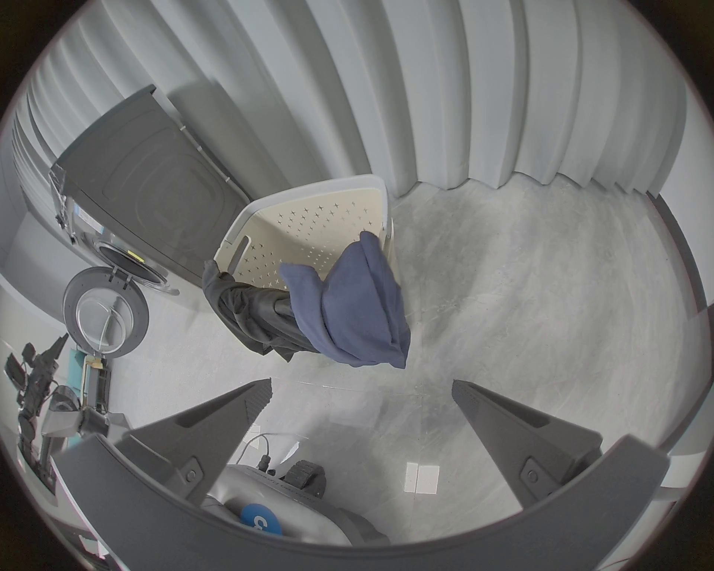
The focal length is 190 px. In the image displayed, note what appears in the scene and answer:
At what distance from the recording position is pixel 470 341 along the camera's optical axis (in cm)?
45.4

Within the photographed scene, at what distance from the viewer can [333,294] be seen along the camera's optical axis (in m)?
0.213

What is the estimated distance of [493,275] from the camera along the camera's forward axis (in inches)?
19.94

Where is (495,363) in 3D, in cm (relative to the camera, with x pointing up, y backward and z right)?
(-19.7, -40.8, 35.0)

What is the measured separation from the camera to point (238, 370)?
64.1 centimetres

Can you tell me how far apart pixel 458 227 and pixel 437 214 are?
98 mm

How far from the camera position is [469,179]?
2.301 ft

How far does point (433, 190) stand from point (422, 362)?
672 millimetres

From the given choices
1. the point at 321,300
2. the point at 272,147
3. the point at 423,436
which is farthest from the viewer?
the point at 272,147

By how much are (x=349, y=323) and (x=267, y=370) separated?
55.1 centimetres

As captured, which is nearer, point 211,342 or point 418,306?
point 418,306

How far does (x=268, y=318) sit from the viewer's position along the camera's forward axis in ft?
0.970

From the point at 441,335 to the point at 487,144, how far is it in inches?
26.87

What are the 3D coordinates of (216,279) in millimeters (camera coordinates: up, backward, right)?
(12, -335, -282)

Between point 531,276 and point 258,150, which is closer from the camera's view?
point 531,276

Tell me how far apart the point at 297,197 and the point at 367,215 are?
16.4 cm

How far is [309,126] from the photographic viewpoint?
0.570 m

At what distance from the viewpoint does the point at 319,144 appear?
2.070 feet

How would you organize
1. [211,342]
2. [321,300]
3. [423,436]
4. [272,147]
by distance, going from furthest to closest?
[211,342], [272,147], [423,436], [321,300]

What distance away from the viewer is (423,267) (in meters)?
0.594

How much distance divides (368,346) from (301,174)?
0.753 m

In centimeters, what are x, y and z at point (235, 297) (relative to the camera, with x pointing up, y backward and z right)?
(-2.3, -32.2, -22.6)
